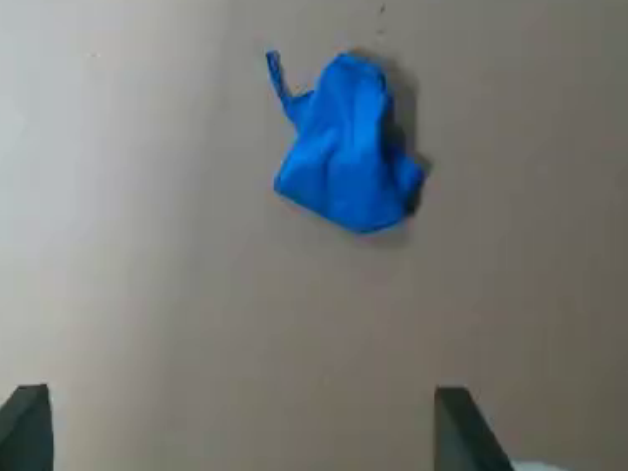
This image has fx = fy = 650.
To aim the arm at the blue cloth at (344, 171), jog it 6.0 cm to the right and 0.4 cm up.
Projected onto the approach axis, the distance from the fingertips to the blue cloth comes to 40.2 cm.
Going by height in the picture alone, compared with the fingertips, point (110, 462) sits lower.
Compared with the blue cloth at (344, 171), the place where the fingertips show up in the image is lower.
